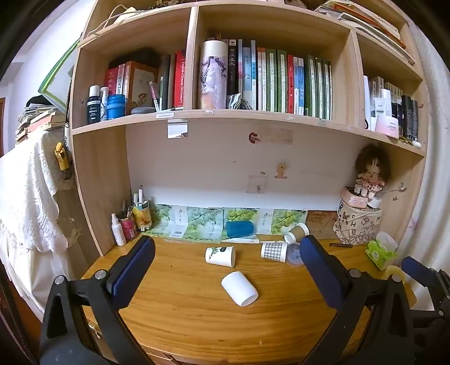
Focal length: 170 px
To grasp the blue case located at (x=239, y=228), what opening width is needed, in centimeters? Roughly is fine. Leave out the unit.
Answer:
7
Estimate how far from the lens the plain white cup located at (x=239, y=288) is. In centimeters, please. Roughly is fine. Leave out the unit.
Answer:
38
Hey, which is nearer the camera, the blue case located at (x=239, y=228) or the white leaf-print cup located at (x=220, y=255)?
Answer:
white leaf-print cup
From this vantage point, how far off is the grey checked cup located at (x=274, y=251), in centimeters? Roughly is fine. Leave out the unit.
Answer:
52
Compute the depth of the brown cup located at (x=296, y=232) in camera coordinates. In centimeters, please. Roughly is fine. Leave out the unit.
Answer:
61
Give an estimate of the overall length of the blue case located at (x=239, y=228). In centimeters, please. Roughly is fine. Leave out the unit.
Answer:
12
